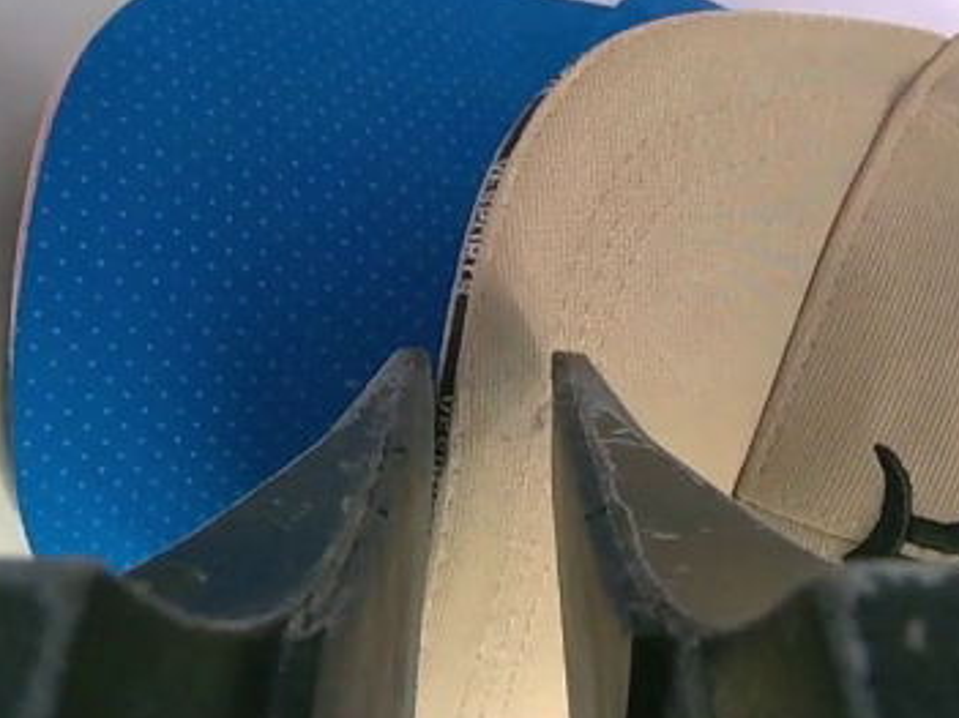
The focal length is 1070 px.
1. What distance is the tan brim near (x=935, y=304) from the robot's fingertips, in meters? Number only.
0.099
